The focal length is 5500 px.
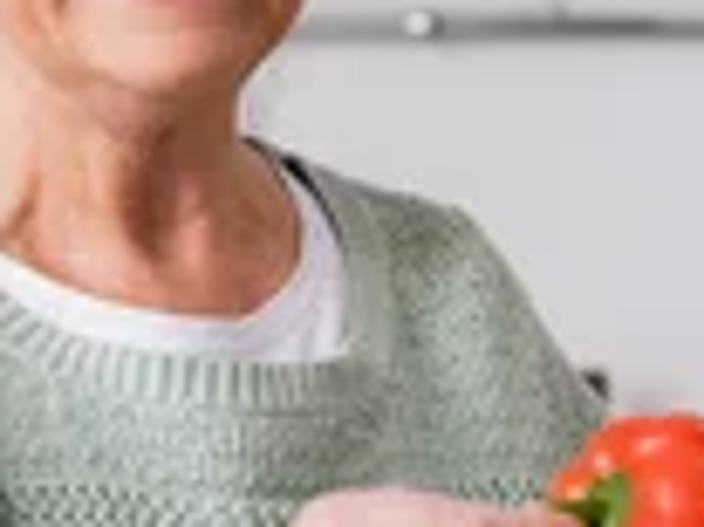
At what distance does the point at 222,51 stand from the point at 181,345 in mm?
114

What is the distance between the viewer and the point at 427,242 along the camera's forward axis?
2.10 metres

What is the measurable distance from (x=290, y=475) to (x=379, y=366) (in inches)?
3.4

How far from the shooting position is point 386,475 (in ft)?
6.55

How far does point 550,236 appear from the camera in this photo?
436 centimetres

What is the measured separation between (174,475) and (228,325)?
0.08m

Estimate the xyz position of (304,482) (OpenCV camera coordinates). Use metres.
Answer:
(-0.02, 0.08, 1.94)

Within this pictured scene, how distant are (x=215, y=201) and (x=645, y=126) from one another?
236 centimetres

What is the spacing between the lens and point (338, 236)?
2.07 m

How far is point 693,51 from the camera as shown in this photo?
4324 mm

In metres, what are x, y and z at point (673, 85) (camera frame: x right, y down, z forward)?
(0.25, -0.14, 4.34)

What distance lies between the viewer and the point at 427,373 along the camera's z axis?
2.04 m

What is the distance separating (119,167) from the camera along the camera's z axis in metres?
1.95

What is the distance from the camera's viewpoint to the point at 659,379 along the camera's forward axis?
4.38 meters

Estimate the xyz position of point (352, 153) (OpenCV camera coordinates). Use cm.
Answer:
(0, -9, 433)

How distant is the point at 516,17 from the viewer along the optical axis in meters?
4.31

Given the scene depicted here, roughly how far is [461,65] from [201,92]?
95.7 inches
